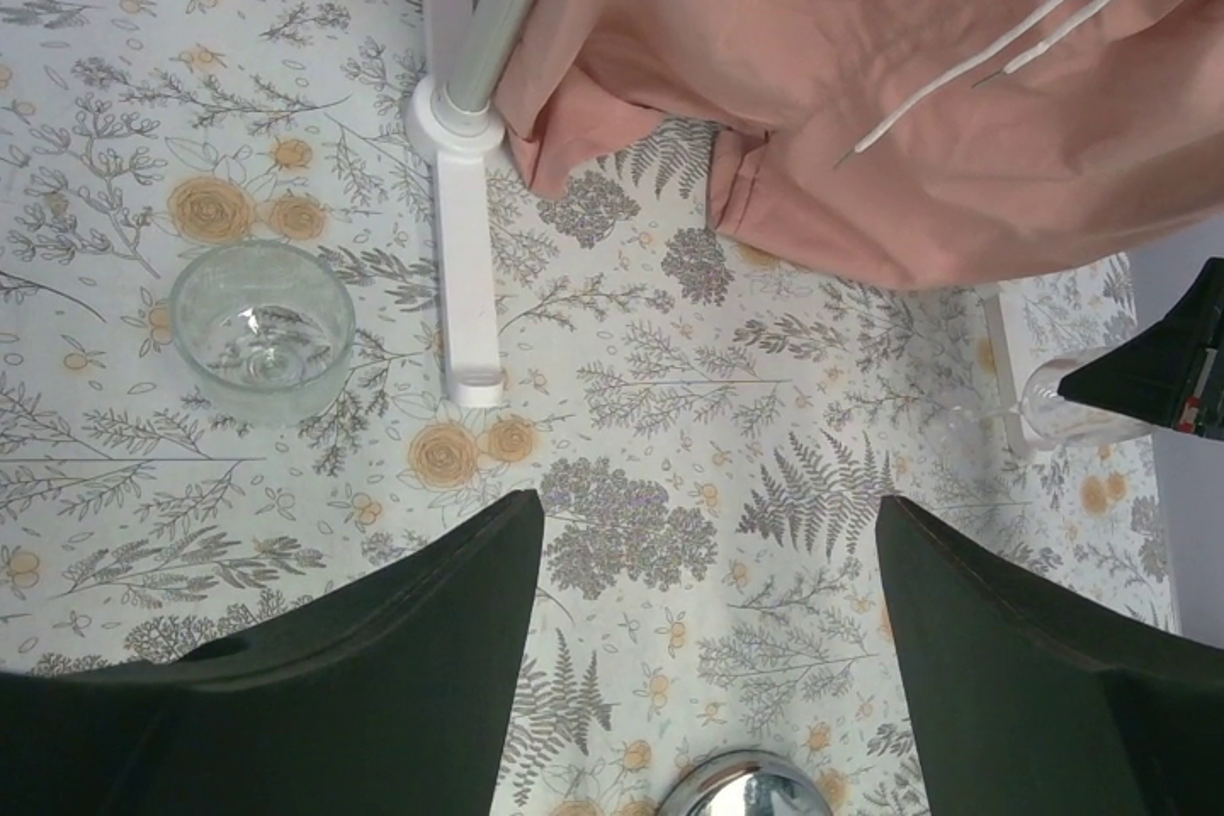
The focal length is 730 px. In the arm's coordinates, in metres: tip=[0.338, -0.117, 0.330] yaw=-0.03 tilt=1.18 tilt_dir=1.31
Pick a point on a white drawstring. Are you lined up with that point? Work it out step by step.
White drawstring: pixel (1002, 43)
Where the gripper would land if lowered vertically: (446, 566)
Gap right in the image: about 0.197 m
Gap up in the image: about 0.251 m
Image right, in the arm's axes = (cos(yaw), sin(yaw)) = (cos(-0.03), sin(-0.03)) = (1.000, -0.030)
Image up, in the arm's axes = (-sin(yaw), cos(yaw)) = (0.030, 1.000)
Move = gap right * image right + gap up * image up = 0.197 * (1.000, -0.030) + 0.251 * (0.030, 1.000) = (0.205, 0.245) m
New position = tip + move = (0.338, -0.117) + (0.205, 0.245) = (0.543, 0.128) m
Length of the move = sqrt(0.205^2 + 0.245^2) = 0.319 m
Lined up (within 0.02 m)? 0.319 >= 0.02, so no
